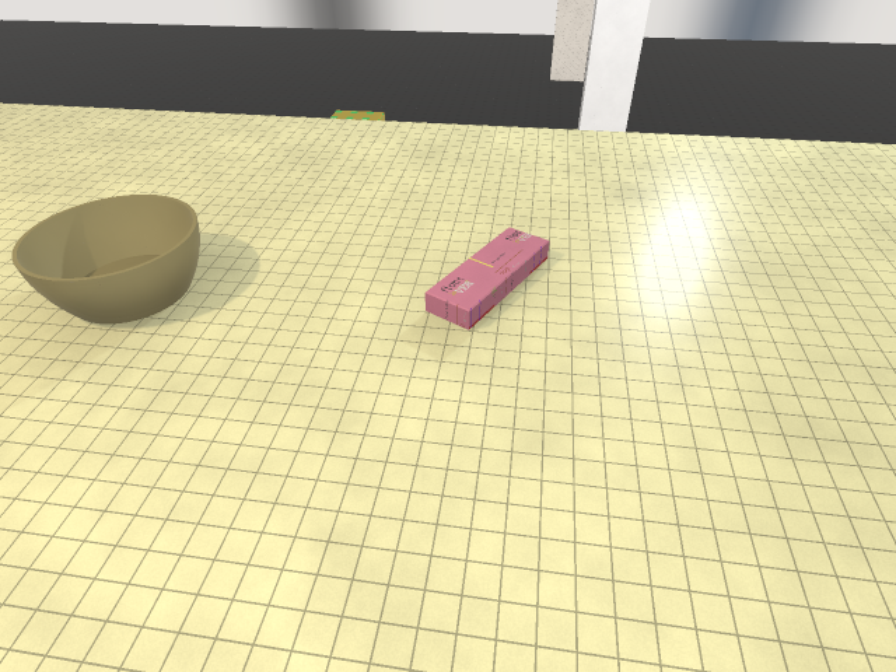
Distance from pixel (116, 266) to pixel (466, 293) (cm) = 23.7
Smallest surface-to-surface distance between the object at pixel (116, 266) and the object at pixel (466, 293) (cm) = 14.2
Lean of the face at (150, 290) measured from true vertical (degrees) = 18
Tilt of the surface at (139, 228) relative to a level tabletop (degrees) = 69
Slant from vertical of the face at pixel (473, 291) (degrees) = 90
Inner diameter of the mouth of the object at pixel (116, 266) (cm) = 9.6
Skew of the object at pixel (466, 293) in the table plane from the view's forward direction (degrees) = 37
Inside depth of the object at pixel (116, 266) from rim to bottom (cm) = 3.7
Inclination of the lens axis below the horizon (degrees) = 40
